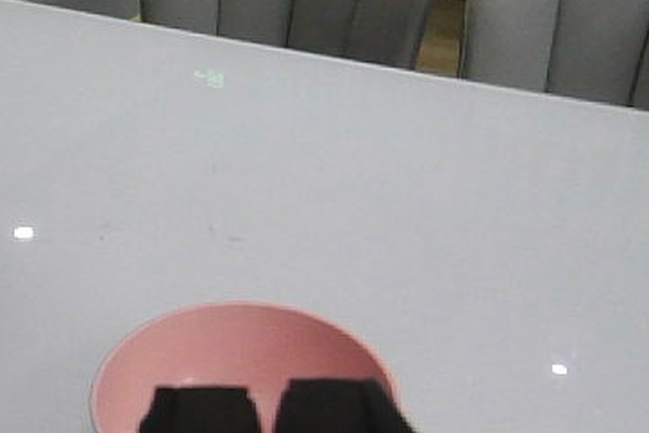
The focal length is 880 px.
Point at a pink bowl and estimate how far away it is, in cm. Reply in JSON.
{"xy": [254, 346], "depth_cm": 43.7}
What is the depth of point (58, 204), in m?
0.64
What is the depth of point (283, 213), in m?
0.64
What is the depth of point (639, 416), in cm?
47.1
